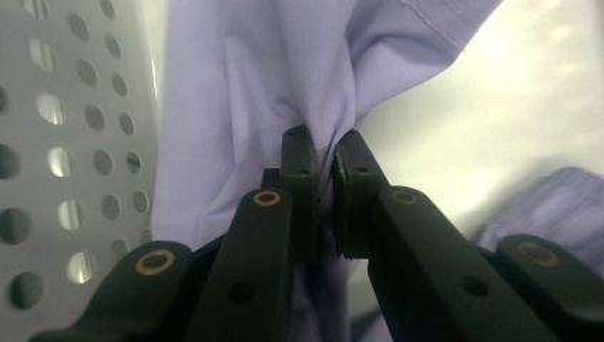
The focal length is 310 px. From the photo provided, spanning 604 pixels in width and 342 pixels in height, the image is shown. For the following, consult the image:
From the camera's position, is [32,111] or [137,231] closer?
[32,111]

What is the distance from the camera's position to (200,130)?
129 millimetres

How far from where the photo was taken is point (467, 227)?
5.22 inches

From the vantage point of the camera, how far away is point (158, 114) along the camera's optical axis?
13.4cm

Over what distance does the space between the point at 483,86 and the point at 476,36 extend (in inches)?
0.84

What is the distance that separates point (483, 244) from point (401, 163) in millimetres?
46

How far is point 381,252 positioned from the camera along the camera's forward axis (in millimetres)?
76

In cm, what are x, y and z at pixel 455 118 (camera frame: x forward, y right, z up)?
(13.2, 6.5, 2.2)

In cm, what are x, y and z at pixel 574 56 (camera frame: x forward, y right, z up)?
(12.7, 11.3, 4.8)

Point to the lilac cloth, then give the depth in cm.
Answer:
(285, 86), 11.8 cm

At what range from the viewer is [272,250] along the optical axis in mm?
61

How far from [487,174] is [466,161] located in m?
0.011

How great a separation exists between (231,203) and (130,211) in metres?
0.037

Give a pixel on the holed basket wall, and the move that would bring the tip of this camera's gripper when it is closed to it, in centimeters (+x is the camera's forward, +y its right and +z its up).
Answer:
(70, 143), offset (-1.8, -7.2, 0.4)

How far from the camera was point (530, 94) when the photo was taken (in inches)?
5.09

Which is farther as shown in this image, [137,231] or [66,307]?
[137,231]

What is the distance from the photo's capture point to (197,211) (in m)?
0.131

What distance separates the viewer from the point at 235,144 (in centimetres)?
12.2

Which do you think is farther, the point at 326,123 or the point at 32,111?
the point at 326,123
